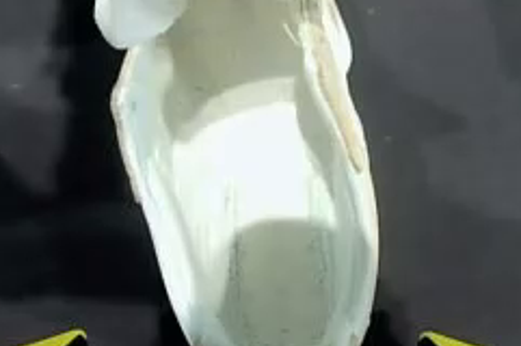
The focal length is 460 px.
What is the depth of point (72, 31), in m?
0.276
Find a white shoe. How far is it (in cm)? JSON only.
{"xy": [241, 135], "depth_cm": 22.9}
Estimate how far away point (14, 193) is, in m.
0.266
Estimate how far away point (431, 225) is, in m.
0.246
